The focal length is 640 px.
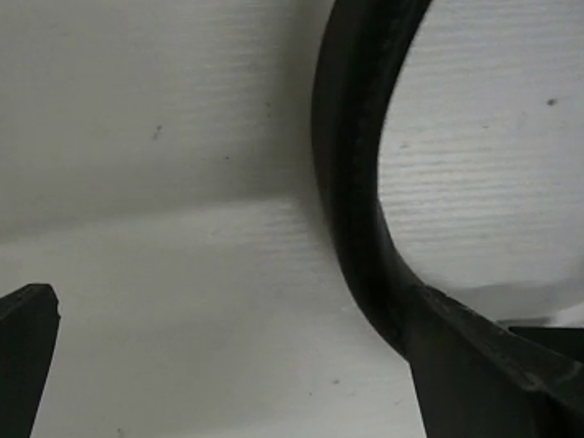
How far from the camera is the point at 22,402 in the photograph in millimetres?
134

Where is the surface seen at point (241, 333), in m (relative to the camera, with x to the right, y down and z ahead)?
(-0.015, 0.035, 0.195)

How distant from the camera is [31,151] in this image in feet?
0.518

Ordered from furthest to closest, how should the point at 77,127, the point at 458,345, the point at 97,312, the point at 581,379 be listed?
the point at 97,312
the point at 77,127
the point at 458,345
the point at 581,379

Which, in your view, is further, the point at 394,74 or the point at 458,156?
the point at 458,156

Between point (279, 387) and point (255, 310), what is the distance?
0.105 feet

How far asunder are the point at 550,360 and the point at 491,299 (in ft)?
0.366

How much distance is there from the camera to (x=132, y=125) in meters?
0.161

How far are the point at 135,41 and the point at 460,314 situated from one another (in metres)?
0.096

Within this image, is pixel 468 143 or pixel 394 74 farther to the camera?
pixel 468 143

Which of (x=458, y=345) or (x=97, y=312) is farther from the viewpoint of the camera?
(x=97, y=312)

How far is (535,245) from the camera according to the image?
0.673 ft

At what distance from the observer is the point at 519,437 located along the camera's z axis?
0.296ft

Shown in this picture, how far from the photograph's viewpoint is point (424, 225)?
0.633ft

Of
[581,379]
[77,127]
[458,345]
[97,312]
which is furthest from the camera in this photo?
[97,312]

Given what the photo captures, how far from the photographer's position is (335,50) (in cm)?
13.7

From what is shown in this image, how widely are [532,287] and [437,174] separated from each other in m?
0.057

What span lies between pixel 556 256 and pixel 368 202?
0.309 feet

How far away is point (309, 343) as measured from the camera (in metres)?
0.203

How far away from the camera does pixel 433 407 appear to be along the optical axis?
0.437 feet

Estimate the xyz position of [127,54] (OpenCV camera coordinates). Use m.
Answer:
(-0.040, -0.039, 0.153)

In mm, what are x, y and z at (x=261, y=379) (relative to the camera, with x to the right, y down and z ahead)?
(-10, 52, 205)

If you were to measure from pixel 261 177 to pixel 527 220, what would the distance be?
3.36 inches
